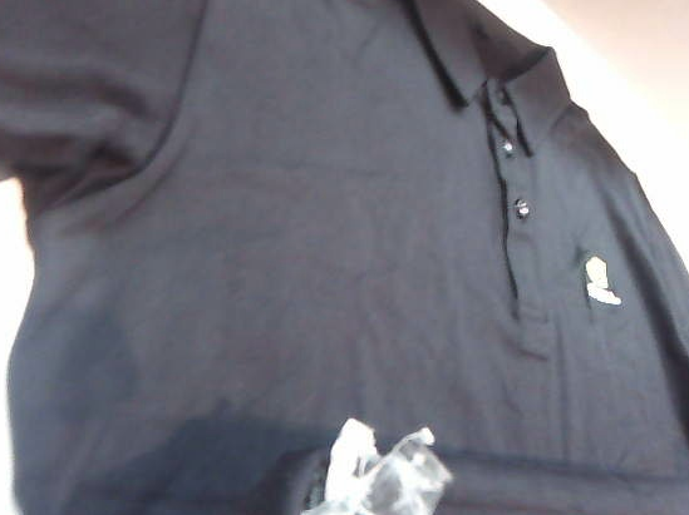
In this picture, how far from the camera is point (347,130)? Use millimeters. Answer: 260 millimeters
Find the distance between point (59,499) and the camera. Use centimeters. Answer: 14.1 centimeters
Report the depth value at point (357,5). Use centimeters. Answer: 29.9 centimeters
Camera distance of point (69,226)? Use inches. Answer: 6.4 inches
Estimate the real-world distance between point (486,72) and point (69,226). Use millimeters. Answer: 292 millimeters
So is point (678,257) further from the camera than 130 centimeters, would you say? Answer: No
